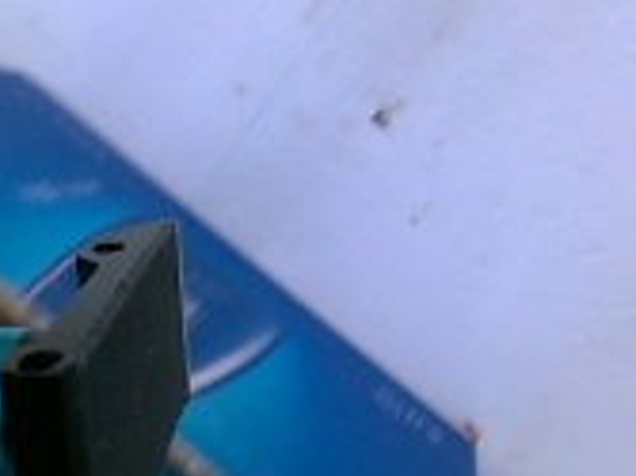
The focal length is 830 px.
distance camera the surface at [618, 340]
330 mm
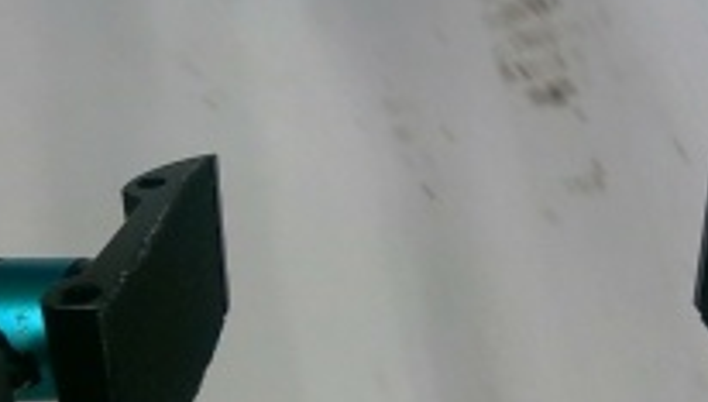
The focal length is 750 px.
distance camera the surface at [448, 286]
247 mm
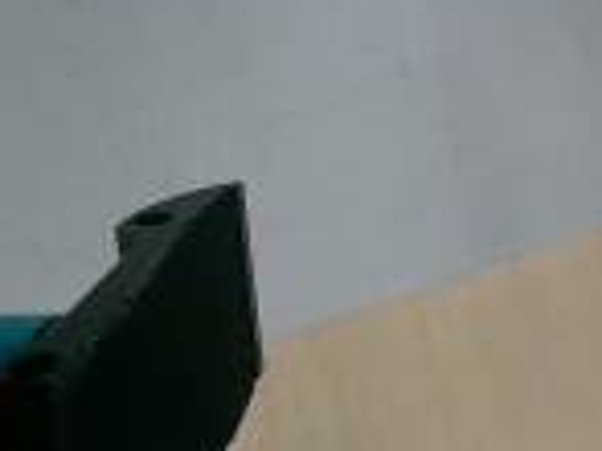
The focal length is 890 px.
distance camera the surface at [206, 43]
275 mm
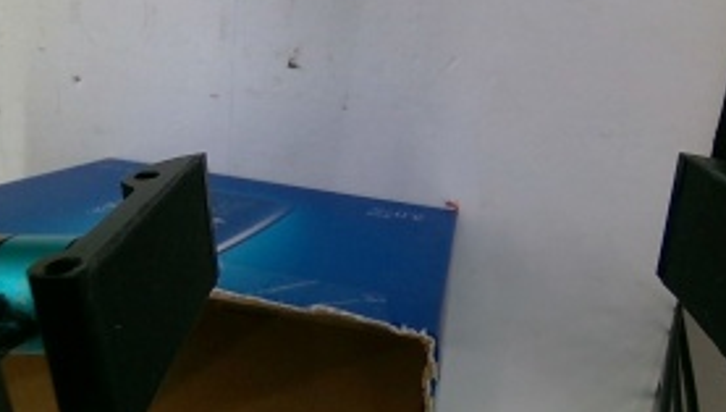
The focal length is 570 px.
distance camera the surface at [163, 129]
391 mm
